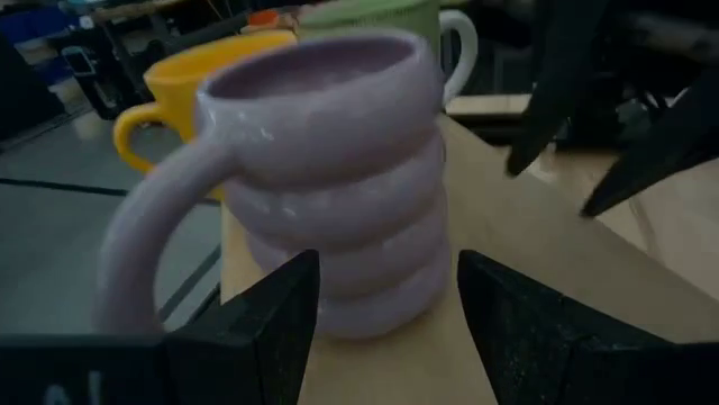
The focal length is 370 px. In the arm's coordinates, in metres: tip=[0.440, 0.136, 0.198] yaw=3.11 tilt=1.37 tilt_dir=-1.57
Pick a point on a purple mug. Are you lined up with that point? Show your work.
Purple mug: pixel (336, 192)
Where the gripper would land, going straight down: (395, 269)
Offset right in the image ≈ -0.012 m
Offset up in the image ≈ 0.005 m
Image right, in the arm's axes = (cos(yaw), sin(yaw)) = (cos(3.11), sin(3.11)) = (-1.000, 0.032)
Image up, in the arm's axes = (-sin(yaw), cos(yaw)) = (-0.032, -1.000)
Move = offset right × image right + offset up × image up = -0.012 × (-1.000, 0.032) + 0.005 × (-0.032, -1.000) = (0.012, -0.005) m
New position = tip + move = (0.440, 0.136) + (0.012, -0.005) = (0.452, 0.131) m
Distance to move = √(0.012² + (-0.005)²) = 0.013 m
Lined up (within 0.02 m)? 0.013 < 0.02, so yes
